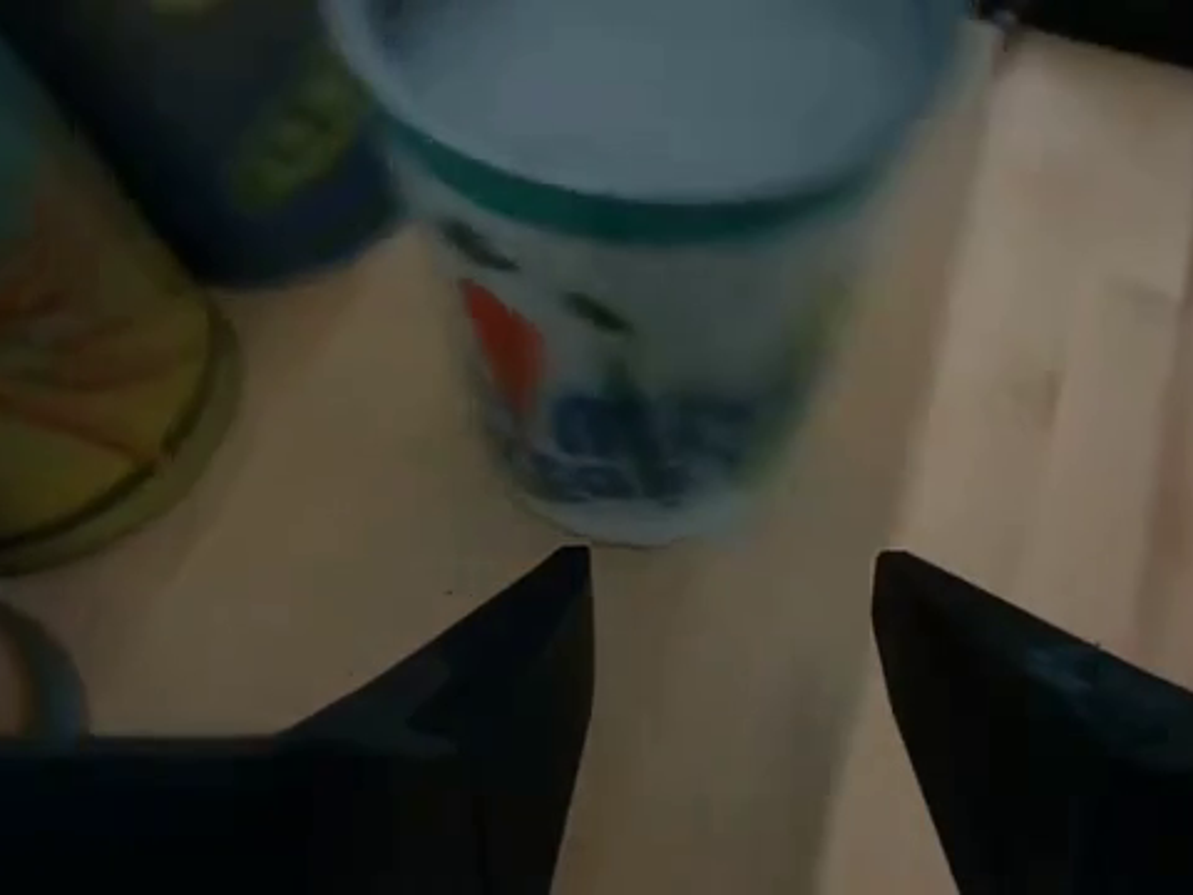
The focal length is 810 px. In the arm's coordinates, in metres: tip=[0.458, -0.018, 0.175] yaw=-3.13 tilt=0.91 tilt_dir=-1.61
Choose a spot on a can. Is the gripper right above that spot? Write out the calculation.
Can: at (55, 346)
Spot straight below the gripper: (727, 658)
Gap right in the image ~ -0.097 m
Gap up in the image ~ 0.028 m
Image right, in the arm's axes = (cos(yaw), sin(yaw)) = (cos(-3.13), sin(-3.13)) = (-1.000, -0.012)
Image up, in the arm's axes = (-sin(yaw), cos(yaw)) = (0.012, -1.000)
Move = gap right * image right + gap up * image up = -0.097 * (-1.000, -0.012) + 0.028 * (0.012, -1.000) = (0.097, -0.027) m
New position = tip + move = (0.458, -0.018) + (0.097, -0.027) = (0.555, -0.045) m
Length of the move = sqrt(0.097**2 + (-0.027)**2) = 0.101 m
Lined up (within 0.02 m)? 0.101 >= 0.02, so no
